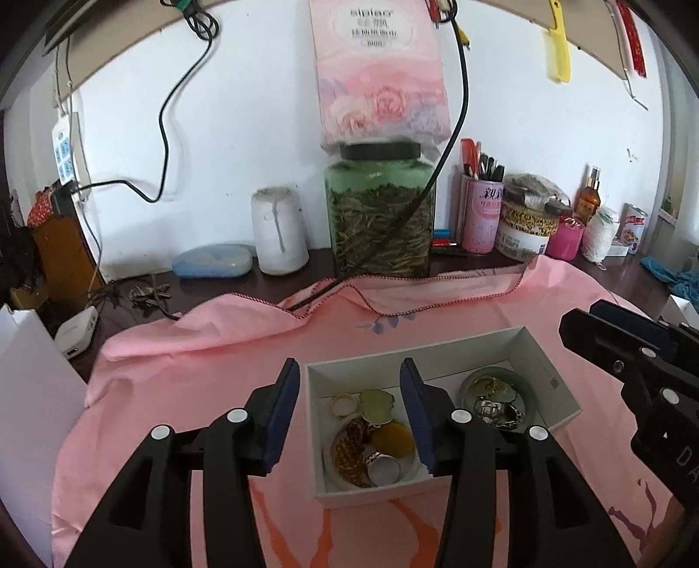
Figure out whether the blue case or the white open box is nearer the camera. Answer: The white open box, by the look of it.
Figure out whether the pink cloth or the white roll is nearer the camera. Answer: The pink cloth, by the look of it.
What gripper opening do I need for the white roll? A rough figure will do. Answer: 3 inches
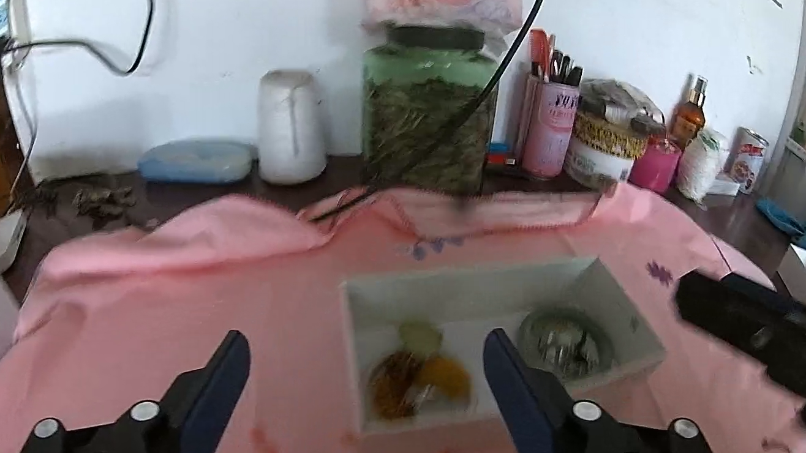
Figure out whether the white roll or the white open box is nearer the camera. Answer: The white open box, by the look of it.
